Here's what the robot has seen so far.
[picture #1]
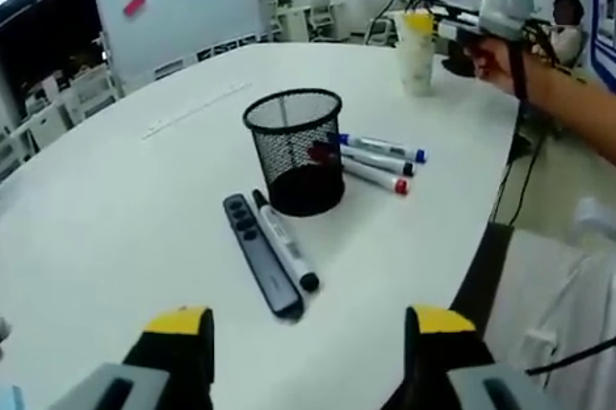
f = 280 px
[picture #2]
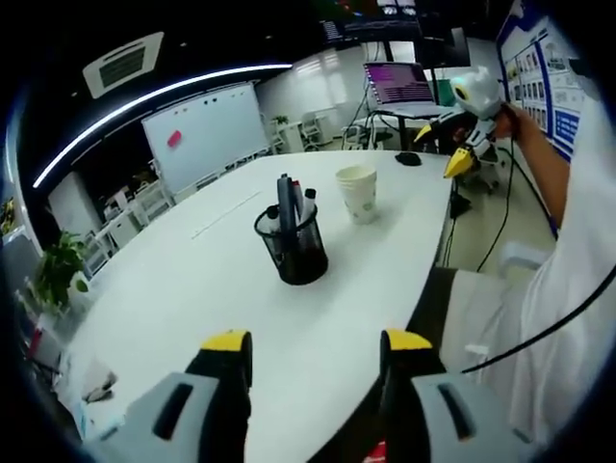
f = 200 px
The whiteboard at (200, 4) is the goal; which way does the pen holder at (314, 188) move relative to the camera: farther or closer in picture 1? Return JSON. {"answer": "farther"}
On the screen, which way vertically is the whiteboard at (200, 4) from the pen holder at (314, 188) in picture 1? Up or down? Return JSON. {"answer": "up"}
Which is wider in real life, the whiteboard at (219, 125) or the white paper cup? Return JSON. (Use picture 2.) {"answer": "whiteboard"}
